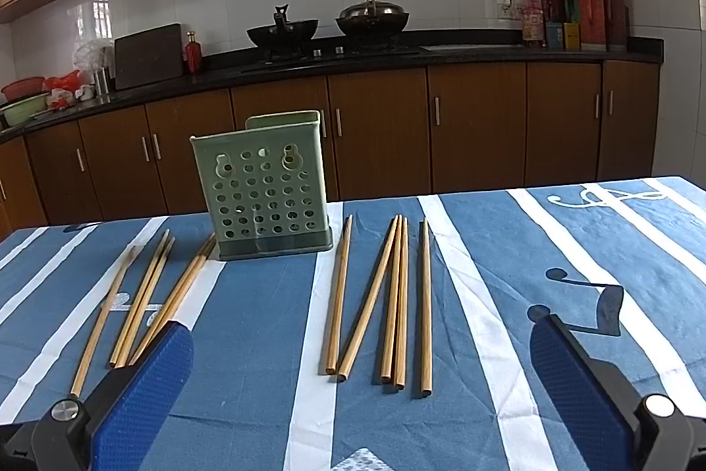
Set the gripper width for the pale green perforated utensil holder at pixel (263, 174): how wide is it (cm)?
12.9 cm wide.
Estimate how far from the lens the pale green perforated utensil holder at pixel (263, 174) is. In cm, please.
Approximately 40.8 cm.
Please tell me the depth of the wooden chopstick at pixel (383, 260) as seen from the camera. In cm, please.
41.0 cm or so.
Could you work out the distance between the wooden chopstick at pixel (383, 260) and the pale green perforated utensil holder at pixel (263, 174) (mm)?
It comes to 151 mm.
